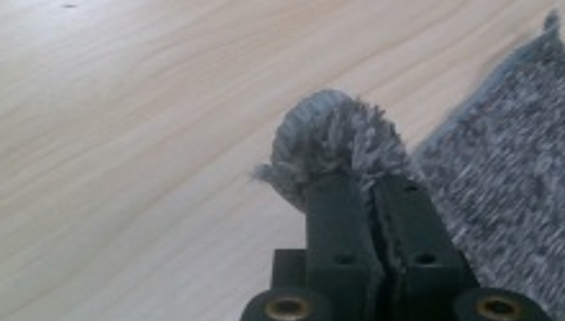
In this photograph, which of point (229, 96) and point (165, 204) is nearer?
point (165, 204)

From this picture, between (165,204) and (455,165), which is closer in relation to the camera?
(165,204)

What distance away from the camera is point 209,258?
190 millimetres

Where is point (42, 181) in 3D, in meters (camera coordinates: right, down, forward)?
(-0.084, 0.007, 0.198)

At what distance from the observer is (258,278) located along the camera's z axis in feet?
0.616

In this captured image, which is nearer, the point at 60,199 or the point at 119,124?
the point at 60,199

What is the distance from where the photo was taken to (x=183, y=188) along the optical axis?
0.668 feet

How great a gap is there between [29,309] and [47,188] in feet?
0.141

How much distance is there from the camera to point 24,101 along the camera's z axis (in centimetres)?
21.5

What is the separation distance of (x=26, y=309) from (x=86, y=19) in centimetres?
12.6

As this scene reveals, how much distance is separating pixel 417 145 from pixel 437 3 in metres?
0.092

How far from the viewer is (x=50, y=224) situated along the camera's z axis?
0.620ft

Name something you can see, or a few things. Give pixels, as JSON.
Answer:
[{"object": "cloth", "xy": [330, 137]}]

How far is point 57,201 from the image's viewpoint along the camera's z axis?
194 millimetres

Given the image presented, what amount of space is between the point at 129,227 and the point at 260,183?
49 millimetres

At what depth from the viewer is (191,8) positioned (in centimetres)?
25.4

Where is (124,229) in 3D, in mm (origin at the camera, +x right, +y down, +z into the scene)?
(-54, 24, 192)

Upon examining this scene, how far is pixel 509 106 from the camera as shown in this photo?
0.805ft
